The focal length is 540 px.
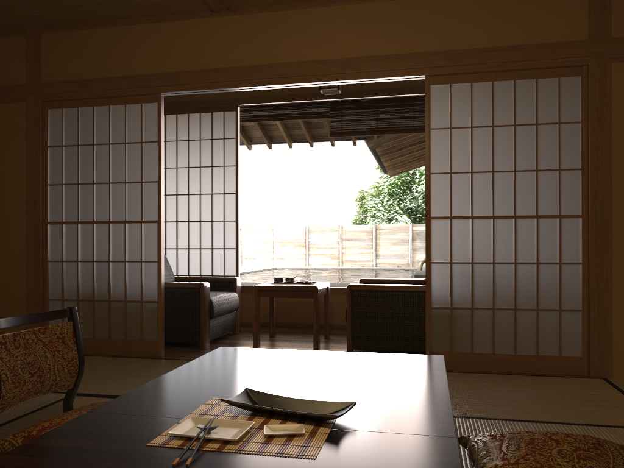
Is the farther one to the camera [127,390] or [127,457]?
[127,390]

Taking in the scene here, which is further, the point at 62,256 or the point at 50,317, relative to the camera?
the point at 62,256

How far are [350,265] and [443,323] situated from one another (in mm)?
5368

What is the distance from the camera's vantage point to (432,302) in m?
6.22

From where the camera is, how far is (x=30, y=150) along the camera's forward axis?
417 centimetres

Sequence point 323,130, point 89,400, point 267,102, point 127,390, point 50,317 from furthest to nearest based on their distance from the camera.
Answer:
point 323,130 > point 267,102 > point 127,390 > point 89,400 > point 50,317

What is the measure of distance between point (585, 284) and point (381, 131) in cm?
261

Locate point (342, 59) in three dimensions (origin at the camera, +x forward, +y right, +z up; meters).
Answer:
(3.65, 0.20, 1.25)

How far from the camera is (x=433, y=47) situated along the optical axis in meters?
3.54

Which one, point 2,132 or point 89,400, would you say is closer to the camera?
point 89,400

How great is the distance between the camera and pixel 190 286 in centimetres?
427

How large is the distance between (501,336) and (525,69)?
11.8 feet

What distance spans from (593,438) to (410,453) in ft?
3.35

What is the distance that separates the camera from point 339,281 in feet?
23.8

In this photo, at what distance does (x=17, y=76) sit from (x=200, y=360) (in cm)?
326

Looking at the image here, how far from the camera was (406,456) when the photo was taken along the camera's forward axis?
1181 mm

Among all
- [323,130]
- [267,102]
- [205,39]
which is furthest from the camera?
[323,130]

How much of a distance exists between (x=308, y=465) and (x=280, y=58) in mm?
3172

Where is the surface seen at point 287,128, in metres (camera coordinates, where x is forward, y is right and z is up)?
(6.96, -0.32, 1.49)

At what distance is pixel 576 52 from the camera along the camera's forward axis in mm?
3348

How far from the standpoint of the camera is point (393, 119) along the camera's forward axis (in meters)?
5.34

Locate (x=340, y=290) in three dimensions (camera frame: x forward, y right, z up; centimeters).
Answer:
(536, 29, -45)

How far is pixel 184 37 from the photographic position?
12.8ft
